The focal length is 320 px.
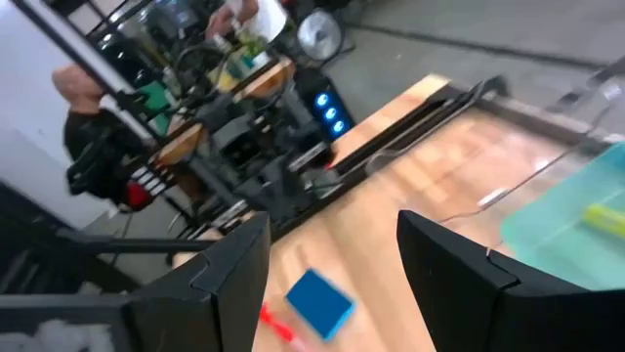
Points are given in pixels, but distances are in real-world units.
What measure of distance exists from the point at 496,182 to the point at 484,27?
8.560 ft

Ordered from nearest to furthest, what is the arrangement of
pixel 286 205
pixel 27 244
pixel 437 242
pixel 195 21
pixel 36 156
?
1. pixel 437 242
2. pixel 286 205
3. pixel 27 244
4. pixel 195 21
5. pixel 36 156

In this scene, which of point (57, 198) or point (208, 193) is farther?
point (57, 198)

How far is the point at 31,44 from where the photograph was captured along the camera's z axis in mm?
3283

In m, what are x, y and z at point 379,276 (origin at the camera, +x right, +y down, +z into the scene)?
(0.096, 0.145, 0.446)

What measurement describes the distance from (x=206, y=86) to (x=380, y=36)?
272.9 centimetres

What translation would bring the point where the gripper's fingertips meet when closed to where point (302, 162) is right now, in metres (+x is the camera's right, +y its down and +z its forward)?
(-0.021, -0.032, 0.293)

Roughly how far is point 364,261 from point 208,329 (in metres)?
0.445

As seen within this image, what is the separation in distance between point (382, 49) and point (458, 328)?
3.553 m

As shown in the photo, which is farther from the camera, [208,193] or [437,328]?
[208,193]

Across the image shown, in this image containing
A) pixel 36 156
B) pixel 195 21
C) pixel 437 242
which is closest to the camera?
pixel 437 242

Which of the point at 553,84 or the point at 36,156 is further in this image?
the point at 36,156

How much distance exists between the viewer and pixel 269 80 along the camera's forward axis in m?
1.472

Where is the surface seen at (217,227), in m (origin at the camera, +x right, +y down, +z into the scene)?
(-0.118, 0.068, 0.399)

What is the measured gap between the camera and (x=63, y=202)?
376.3 cm

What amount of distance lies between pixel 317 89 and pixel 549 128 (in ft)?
5.709

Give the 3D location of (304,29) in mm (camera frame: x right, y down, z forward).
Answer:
(-71, -1509, 3336)

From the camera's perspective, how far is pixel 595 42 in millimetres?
1752

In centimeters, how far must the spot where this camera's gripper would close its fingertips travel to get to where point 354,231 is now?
43.3

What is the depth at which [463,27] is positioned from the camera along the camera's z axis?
8.811ft

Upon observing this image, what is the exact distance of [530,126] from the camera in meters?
0.486

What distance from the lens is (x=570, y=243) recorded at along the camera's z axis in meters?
0.348

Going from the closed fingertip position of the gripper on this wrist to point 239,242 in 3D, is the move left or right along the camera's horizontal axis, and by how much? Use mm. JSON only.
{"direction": "left", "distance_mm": 29}

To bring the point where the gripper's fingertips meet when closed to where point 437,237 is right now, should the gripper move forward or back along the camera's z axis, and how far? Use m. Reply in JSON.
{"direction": "back", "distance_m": 0.026}

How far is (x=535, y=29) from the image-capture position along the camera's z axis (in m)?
2.133

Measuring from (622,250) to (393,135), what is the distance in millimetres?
386

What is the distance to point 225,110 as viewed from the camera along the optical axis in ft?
1.347
